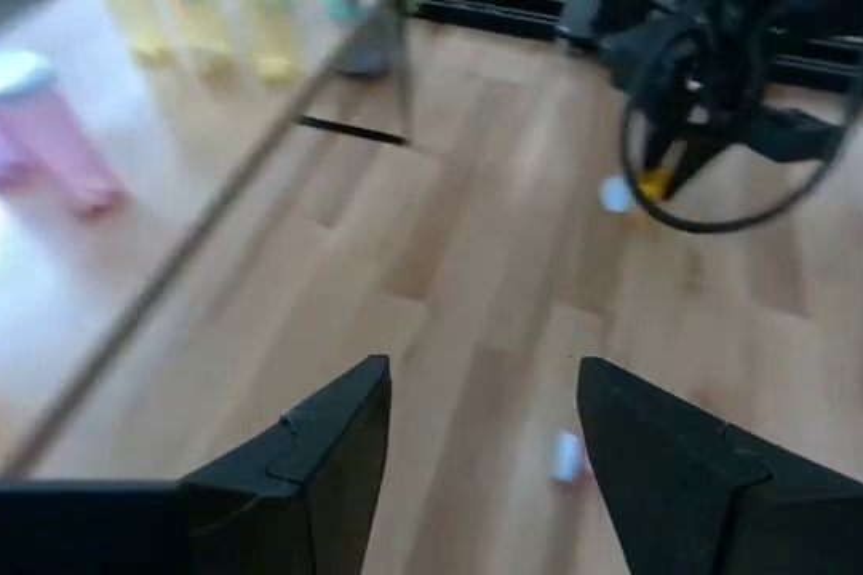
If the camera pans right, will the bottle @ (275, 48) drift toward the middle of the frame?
no

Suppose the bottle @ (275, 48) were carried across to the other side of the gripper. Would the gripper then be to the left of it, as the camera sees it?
yes

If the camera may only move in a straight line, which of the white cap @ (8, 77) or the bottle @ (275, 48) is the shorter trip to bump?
the white cap

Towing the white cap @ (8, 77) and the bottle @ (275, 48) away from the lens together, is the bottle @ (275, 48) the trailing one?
no

